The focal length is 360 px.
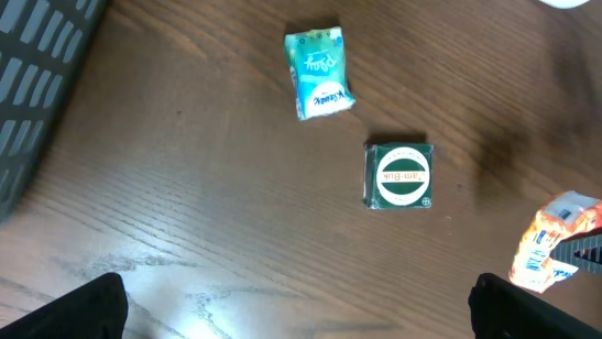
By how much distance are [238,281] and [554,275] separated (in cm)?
26.8

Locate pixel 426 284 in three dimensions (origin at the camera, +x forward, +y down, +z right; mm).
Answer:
(387, 124, 135)

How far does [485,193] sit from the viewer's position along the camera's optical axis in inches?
15.51

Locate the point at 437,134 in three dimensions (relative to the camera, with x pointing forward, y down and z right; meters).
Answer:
(0.378, -0.037, 0.143)

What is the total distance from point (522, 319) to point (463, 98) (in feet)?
1.155

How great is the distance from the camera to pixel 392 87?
0.365 meters

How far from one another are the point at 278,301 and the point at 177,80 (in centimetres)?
23.3

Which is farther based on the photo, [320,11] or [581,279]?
[581,279]

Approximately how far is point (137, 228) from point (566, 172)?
46.7cm

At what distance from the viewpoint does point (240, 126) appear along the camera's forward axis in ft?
1.110

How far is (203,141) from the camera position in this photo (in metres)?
0.333

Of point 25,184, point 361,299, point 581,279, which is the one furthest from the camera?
point 581,279

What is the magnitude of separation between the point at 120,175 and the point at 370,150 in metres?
0.234

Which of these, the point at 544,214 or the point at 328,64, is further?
the point at 328,64

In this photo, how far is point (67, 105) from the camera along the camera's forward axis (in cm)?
30.8

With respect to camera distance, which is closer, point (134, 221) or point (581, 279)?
point (134, 221)

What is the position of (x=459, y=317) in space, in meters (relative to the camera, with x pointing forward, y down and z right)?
(0.397, 0.164, 0.176)

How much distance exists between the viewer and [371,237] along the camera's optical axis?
37.1 cm

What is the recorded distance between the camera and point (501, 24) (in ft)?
1.263

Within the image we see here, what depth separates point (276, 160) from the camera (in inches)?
13.66

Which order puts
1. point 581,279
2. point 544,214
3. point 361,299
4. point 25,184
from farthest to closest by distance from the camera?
point 581,279
point 361,299
point 25,184
point 544,214

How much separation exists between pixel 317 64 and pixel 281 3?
0.077 meters

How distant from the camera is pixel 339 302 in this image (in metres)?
0.369
